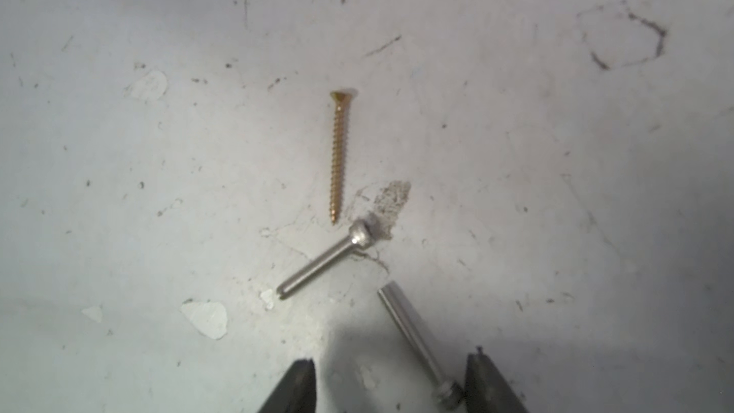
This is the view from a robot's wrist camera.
wrist-cam fingertip alignment to the silver screw seen at 419,347 (inches; positive means left and down): (-0.4, +0.0)
the brass screw seen at 337,155 from gripper fingertips (inches): 2.4
gripper advance to level with the silver screw seen at 419,347 (inches): 0.3
